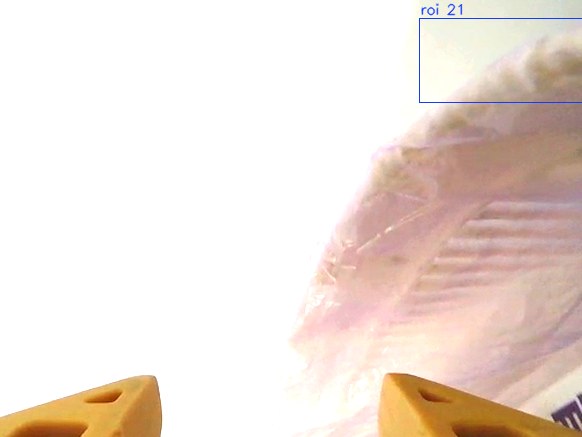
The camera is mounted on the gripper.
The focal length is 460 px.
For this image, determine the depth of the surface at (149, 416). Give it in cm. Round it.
8 cm
